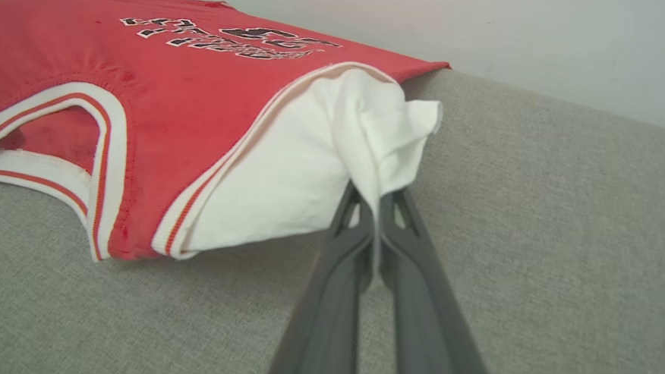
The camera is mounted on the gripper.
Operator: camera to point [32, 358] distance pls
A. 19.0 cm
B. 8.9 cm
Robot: A.
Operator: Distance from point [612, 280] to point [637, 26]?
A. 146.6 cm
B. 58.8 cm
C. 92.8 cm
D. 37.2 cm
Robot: D.
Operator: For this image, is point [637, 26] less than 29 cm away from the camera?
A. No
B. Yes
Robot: A.
